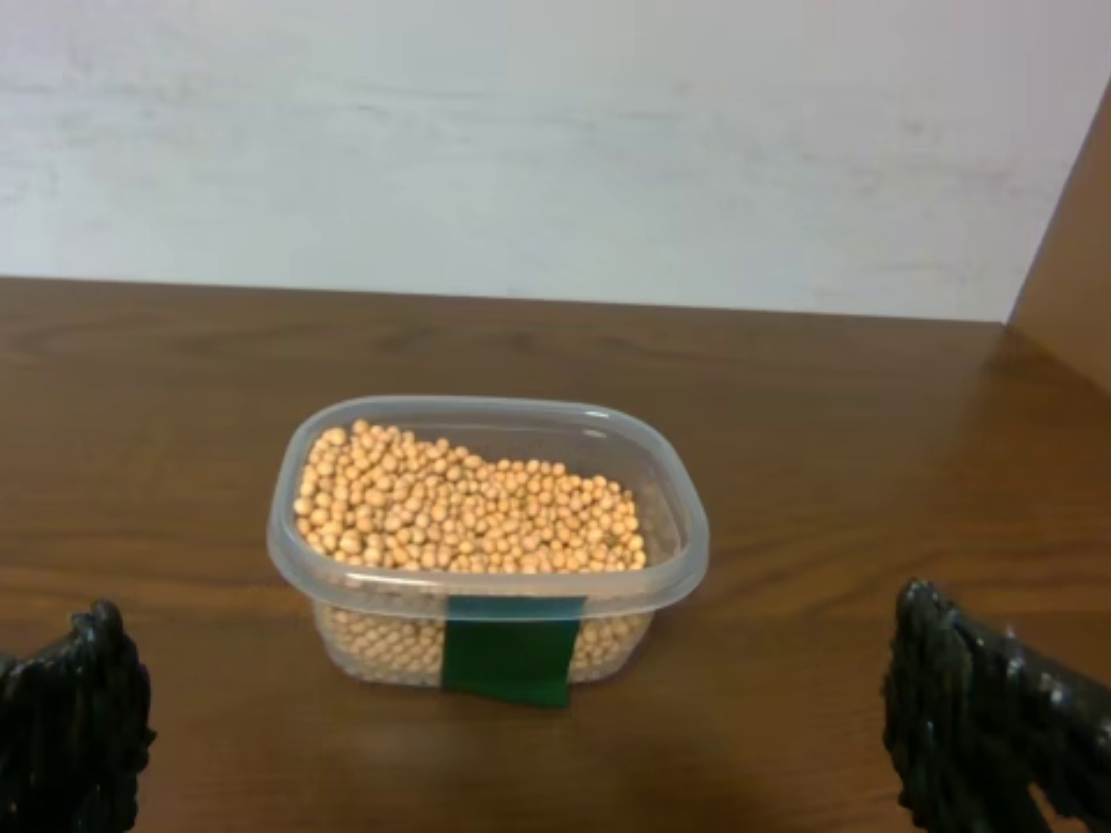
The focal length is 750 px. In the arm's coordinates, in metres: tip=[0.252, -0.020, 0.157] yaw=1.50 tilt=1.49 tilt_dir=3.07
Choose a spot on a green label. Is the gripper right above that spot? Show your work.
Green label: pixel (510, 658)
Where the gripper would land: below the picture
Offset right in the picture ≈ 0.013 m
Offset up in the picture ≈ 0.126 m
Picture right, in the arm's axes = (cos(yaw), sin(yaw)) = (cos(1.50), sin(1.50)) = (0.071, 0.997)
Picture up, in the arm's axes = (-sin(yaw), cos(yaw)) = (-0.997, 0.071)
Move = offset right × picture right + offset up × picture up = 0.013 × (0.071, 0.997) + 0.126 × (-0.997, 0.071) = (-0.125, 0.022) m
Target = tip + move = (0.252, -0.020) + (-0.125, 0.022) = (0.127, 0.002) m
Length of the move = √((-0.125)² + 0.022²) = 0.127 m
Lined up (within 0.02 m)? 0.127 ≥ 0.02, so no
